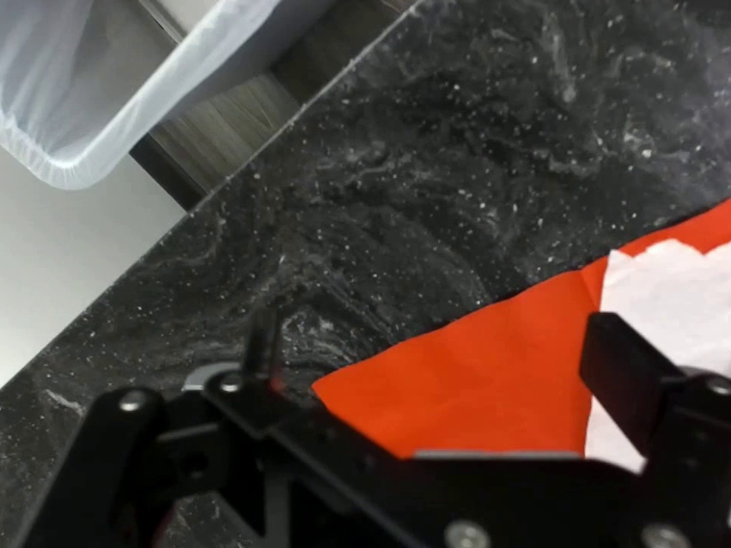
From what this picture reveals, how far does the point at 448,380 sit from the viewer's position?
0.834 feet

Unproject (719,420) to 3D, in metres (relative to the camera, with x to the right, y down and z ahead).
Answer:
(0.063, 0.026, 0.104)

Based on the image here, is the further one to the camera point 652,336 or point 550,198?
point 652,336

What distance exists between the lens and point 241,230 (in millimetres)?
233

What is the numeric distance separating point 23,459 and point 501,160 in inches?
11.08

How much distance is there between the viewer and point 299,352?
253mm

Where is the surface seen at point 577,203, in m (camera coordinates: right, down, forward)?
(0.082, -0.027, 0.222)

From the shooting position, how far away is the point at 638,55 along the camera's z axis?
0.671 ft

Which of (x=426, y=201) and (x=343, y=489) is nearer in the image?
(x=343, y=489)

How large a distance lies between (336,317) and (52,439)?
6.57 inches

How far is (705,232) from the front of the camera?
0.737 ft

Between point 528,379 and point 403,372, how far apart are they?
0.055m

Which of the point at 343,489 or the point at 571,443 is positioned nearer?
the point at 343,489

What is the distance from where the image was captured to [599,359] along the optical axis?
155 millimetres

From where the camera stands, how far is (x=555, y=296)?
9.31 inches

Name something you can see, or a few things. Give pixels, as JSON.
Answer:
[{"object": "lined bin", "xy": [59, 144]}]

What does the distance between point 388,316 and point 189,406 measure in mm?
140

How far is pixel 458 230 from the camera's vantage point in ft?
0.748
